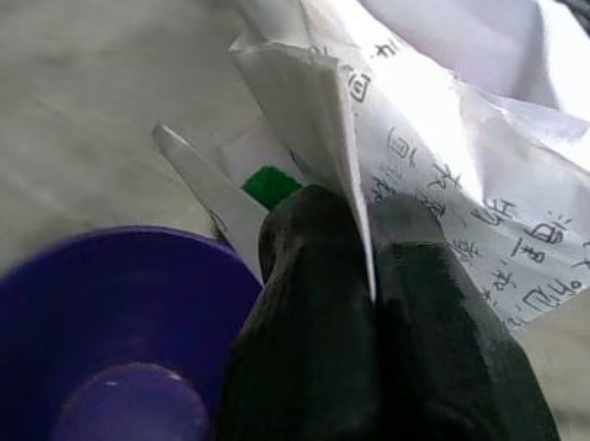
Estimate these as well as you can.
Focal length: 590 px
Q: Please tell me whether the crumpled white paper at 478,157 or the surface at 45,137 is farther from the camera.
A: The surface at 45,137
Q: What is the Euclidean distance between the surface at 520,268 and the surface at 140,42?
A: 85.9 cm
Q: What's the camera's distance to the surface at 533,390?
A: 6.1 cm
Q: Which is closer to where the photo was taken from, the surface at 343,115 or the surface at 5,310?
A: The surface at 343,115
